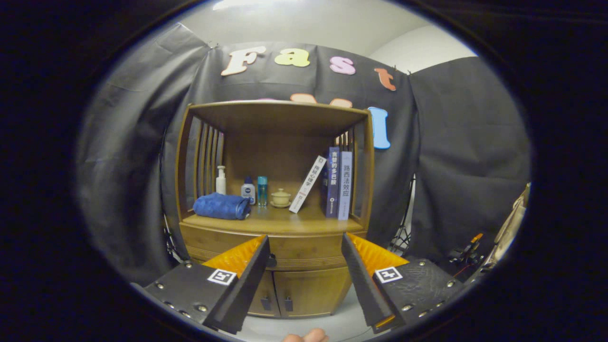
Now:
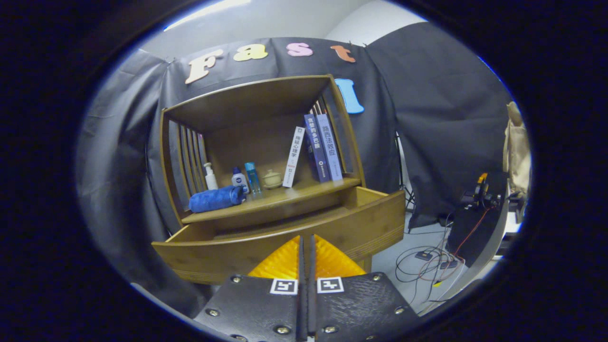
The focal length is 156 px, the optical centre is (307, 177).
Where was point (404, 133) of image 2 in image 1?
[421, 177]
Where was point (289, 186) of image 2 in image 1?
[295, 211]
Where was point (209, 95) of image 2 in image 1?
[237, 104]
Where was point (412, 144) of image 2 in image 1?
[425, 189]
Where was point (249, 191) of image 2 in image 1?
[255, 203]
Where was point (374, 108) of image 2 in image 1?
[400, 146]
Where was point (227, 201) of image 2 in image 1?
[231, 214]
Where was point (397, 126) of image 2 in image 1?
[417, 168]
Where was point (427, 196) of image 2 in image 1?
[422, 240]
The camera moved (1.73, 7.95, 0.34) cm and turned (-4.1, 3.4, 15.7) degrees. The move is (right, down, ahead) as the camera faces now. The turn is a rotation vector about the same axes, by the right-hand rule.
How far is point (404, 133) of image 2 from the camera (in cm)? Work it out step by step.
Match in image 1: (421, 177)
Lens distortion: too large to triangulate
Depth by eye: about 94.6 cm
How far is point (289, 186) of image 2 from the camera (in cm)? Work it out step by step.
Match in image 1: (295, 211)
Lens distortion: too large to triangulate
Depth by eye: about 55.0 cm
